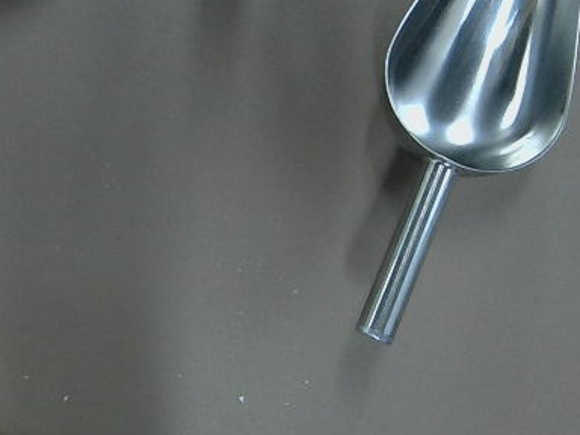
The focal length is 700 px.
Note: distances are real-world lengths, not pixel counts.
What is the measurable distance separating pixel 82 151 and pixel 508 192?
9.55 inches

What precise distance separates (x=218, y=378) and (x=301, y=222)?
0.098 m

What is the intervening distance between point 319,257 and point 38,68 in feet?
0.630

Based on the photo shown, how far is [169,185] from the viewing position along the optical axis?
1.279ft

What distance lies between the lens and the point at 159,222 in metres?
0.389

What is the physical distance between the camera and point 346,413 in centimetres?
40.1

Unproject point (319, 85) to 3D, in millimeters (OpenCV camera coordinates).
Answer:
(17, -75, 398)

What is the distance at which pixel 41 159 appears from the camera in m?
0.382

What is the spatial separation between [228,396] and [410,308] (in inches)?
4.43

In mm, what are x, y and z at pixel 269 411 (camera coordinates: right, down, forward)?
(-12, 108, 397)

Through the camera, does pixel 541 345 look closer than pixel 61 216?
No

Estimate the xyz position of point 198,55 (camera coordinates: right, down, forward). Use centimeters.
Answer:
(-5.2, -9.3, 39.1)

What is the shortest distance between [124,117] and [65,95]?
1.40 inches

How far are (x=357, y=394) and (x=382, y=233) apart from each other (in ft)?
0.299

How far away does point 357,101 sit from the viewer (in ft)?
1.312

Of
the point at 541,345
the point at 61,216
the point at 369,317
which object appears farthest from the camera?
the point at 541,345

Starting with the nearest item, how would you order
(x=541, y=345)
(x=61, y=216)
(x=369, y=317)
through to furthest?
(x=369, y=317) < (x=61, y=216) < (x=541, y=345)

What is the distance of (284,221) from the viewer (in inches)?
15.61

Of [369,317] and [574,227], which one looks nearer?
[369,317]

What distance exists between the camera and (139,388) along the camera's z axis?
0.389 metres

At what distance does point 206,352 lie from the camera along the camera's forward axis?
0.393 meters

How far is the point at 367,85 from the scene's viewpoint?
401 millimetres

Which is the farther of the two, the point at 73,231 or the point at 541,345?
the point at 541,345
